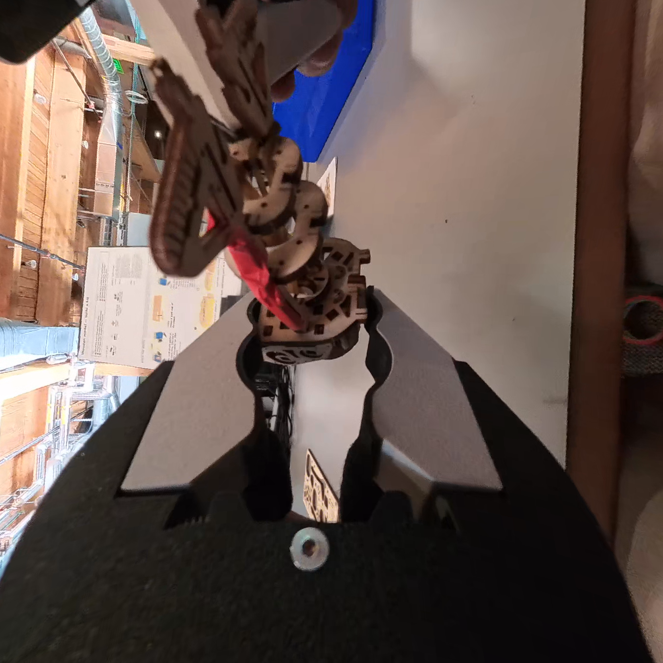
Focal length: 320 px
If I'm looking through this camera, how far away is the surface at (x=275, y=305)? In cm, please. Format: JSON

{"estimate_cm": 9.7}

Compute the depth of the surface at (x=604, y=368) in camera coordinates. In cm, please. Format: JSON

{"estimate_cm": 14.3}

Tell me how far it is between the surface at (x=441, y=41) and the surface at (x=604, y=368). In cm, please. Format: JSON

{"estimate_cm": 27.1}

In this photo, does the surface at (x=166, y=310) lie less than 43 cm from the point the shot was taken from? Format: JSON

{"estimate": false}

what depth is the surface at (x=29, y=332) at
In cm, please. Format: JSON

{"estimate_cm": 289.6}

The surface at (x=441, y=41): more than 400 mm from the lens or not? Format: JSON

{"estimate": false}

